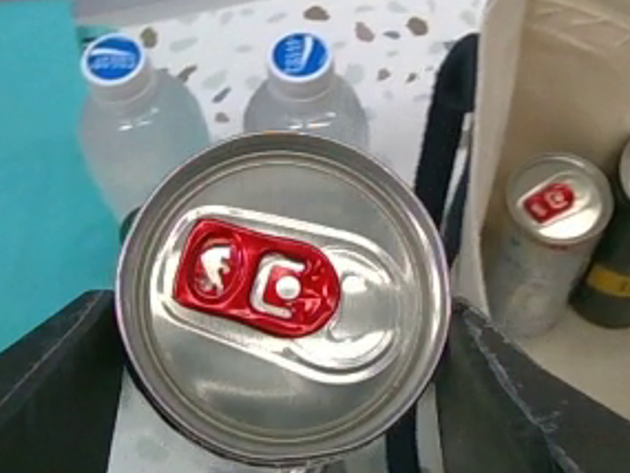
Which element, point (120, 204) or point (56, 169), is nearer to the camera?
point (120, 204)

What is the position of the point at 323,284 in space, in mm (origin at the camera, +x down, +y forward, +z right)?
(7, 130, 1)

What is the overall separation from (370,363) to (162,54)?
21.60 inches

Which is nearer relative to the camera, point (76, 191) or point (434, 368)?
point (434, 368)

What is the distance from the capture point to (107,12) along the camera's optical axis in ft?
2.200

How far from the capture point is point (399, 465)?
0.352 metres

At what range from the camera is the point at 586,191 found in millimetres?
422

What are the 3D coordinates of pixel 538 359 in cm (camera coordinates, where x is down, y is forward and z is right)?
(7.3, 52.0, 13.4)

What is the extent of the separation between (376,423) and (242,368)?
0.021 m

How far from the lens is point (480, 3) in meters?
0.650

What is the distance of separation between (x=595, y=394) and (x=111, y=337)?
1.406 ft

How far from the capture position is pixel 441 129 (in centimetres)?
33.6

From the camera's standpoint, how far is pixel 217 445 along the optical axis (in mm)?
125

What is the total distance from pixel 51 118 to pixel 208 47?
0.130 meters

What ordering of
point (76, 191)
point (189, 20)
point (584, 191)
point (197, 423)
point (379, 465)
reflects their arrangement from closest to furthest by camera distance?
1. point (197, 423)
2. point (584, 191)
3. point (379, 465)
4. point (76, 191)
5. point (189, 20)

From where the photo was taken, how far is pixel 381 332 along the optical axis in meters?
0.131

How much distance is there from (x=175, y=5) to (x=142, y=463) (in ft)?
1.137

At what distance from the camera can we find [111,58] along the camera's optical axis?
380 mm

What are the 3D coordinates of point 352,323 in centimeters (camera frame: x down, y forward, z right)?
(1.3, 13.1, 0.6)

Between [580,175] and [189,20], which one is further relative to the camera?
[189,20]

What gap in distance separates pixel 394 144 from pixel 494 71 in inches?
10.59

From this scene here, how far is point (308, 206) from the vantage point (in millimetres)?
133

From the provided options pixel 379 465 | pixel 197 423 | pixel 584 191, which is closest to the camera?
pixel 197 423
